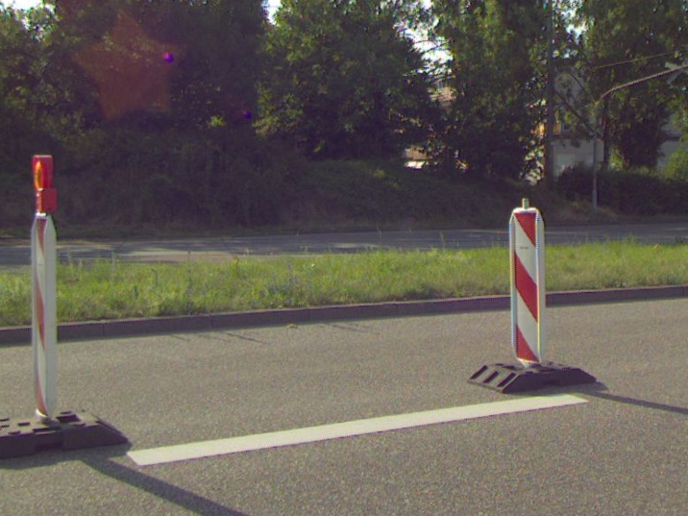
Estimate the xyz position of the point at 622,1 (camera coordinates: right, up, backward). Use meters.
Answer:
(10.67, 9.45, -35.68)

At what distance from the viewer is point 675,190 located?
4053 centimetres

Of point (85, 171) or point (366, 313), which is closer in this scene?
point (366, 313)

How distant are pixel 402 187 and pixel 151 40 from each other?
967 cm

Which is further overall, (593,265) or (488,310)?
(593,265)

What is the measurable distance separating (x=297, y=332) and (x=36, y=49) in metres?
23.6

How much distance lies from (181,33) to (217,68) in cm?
165

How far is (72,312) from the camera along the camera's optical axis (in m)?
8.28

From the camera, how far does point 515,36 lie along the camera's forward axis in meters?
42.3

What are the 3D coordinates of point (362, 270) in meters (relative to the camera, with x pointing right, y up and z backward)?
(0.21, -0.12, -10.79)

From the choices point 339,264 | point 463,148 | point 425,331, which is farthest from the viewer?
point 463,148

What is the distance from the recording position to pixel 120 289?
913cm

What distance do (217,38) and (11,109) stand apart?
24.2 feet

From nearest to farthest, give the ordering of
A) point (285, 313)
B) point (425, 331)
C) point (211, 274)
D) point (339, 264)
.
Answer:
point (425, 331) < point (285, 313) < point (211, 274) < point (339, 264)

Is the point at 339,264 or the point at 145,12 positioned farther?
the point at 145,12

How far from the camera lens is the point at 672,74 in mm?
37023

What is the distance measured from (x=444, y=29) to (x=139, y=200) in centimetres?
1379

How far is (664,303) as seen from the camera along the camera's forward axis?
10251 mm

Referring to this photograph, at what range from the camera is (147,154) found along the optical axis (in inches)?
1180

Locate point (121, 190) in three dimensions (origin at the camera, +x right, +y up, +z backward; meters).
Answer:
(-6.74, 1.97, -28.46)

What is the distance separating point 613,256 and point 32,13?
2224 centimetres

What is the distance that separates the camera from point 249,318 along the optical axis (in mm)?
8776

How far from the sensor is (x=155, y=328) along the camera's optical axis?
827 centimetres
